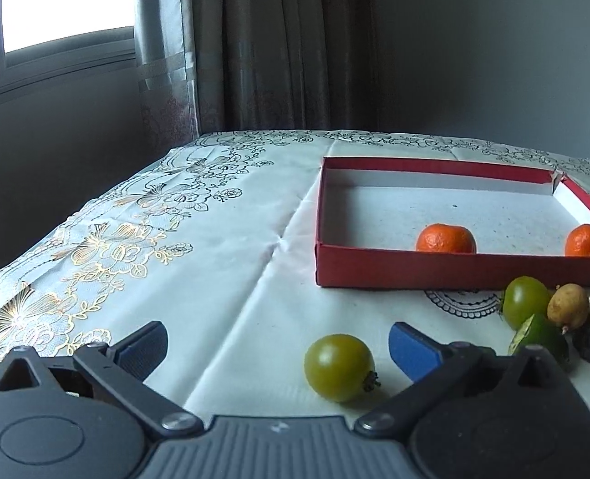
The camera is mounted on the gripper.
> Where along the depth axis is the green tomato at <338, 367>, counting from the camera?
around 14.2 cm
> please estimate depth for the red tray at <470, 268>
around 20.5 cm
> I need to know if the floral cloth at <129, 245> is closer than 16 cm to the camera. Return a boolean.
false
